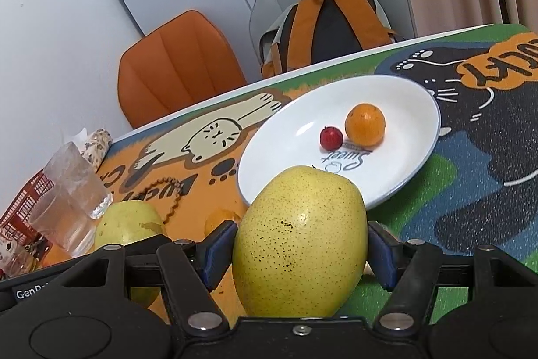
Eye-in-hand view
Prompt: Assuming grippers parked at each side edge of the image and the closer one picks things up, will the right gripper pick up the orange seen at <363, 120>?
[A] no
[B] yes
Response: B

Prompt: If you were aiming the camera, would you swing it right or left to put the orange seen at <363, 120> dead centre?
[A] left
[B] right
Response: B

